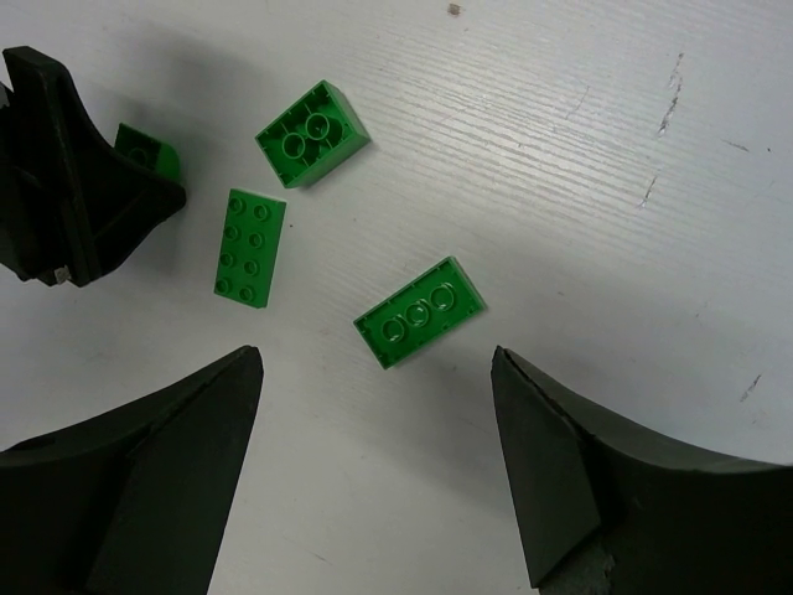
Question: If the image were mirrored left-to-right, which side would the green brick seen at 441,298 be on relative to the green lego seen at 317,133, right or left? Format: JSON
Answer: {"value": "left"}

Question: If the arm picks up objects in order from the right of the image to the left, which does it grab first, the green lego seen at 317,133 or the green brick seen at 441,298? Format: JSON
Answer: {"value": "the green brick"}

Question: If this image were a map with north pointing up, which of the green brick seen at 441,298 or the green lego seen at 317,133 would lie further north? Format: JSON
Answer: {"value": "the green lego"}

